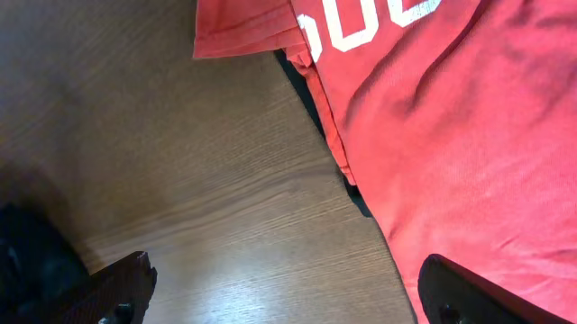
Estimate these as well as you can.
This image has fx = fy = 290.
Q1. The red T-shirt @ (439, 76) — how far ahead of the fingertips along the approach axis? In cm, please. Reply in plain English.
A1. To be level with the red T-shirt @ (439, 76), the gripper must still advance 10.1 centimetres.

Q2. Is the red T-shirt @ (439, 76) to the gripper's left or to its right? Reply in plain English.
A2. Horizontally, the red T-shirt @ (439, 76) is offset from the gripper to the right.

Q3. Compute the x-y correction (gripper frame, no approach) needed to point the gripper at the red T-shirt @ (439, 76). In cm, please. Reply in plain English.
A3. Aligning the claw with the red T-shirt @ (439, 76) in the gripper's own frame takes 8.8 centimetres to the right and 4.6 centimetres up.

